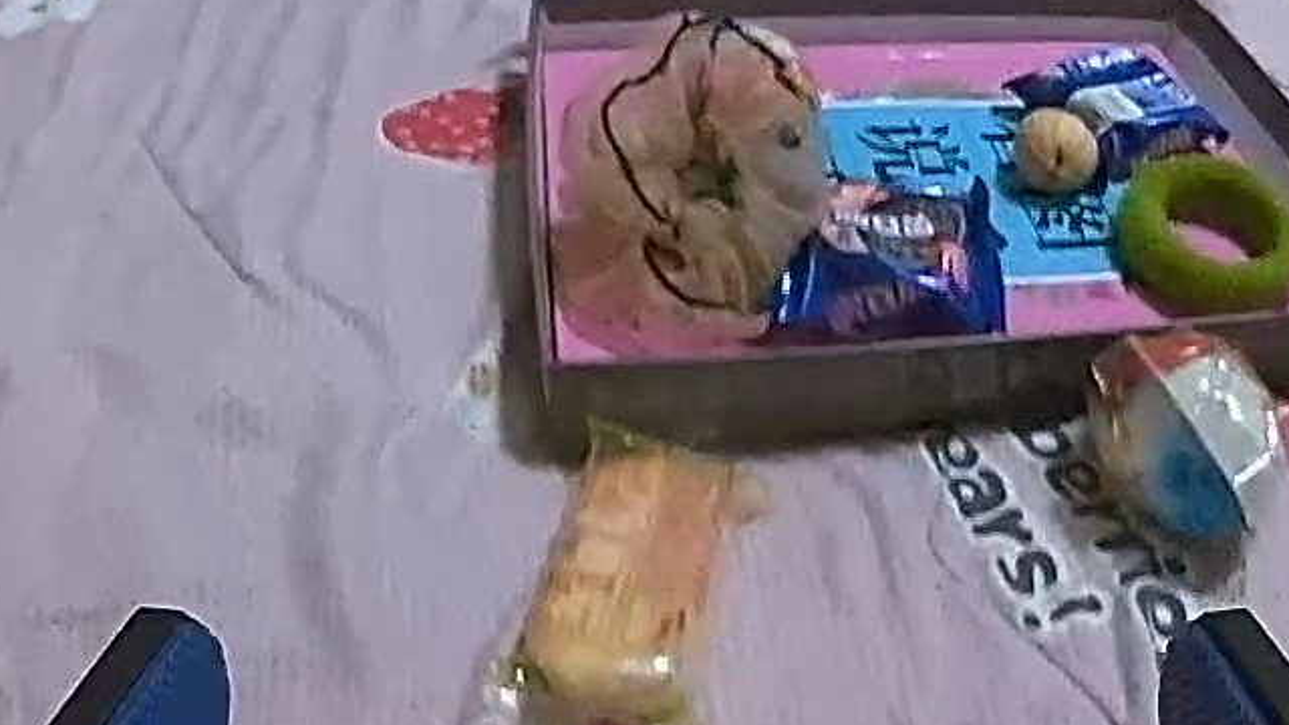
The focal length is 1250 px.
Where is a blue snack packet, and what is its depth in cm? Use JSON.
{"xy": [899, 264], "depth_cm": 39.1}
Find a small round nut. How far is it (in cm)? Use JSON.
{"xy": [1054, 146], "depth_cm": 45.2}
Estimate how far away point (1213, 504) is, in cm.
30.9
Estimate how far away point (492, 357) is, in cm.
38.3
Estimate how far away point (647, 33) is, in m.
0.53
